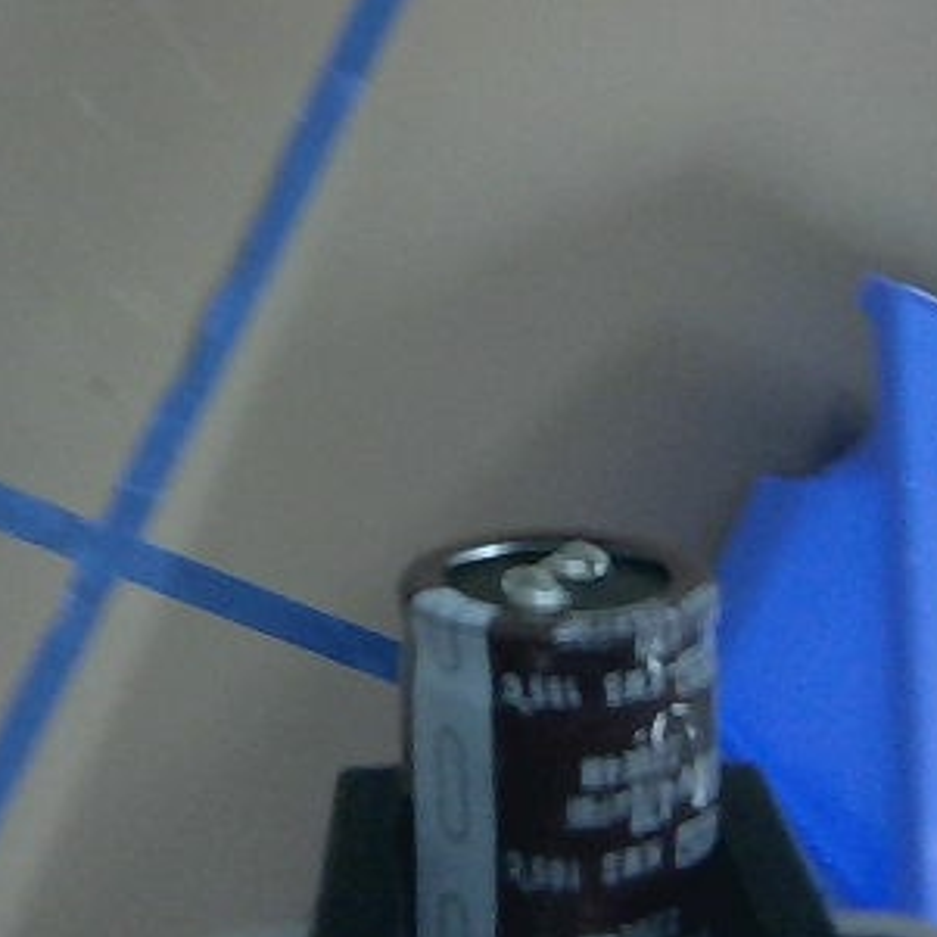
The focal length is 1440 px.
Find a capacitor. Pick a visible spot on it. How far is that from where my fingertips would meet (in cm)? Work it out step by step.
Where the fingertips would meet: pixel (549, 852), depth ≈ 16.0 cm
Capacitor: pixel (561, 649), depth ≈ 13.2 cm
Forward = object depth - fingertip depth = 13.2 - 16.0 = -2.8 cm
Right of the fingertips ≈ -0.1 cm
Down from the fingertips ≈ -2.9 cm
Total distance = √(forward² + right² + down²) = √((-2.8)² + (-0.1)² + (-2.9)²) = 4.0 cm
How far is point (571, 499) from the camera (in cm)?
34.1
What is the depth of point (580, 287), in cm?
33.4
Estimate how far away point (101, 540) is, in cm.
31.8
